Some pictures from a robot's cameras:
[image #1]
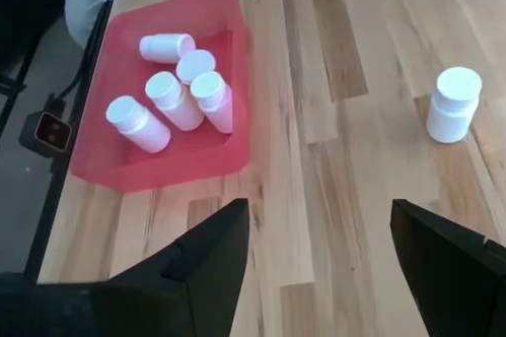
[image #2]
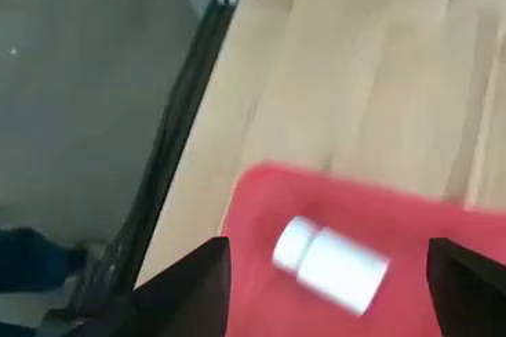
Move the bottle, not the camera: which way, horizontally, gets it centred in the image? left
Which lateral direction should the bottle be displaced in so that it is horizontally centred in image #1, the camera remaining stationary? right
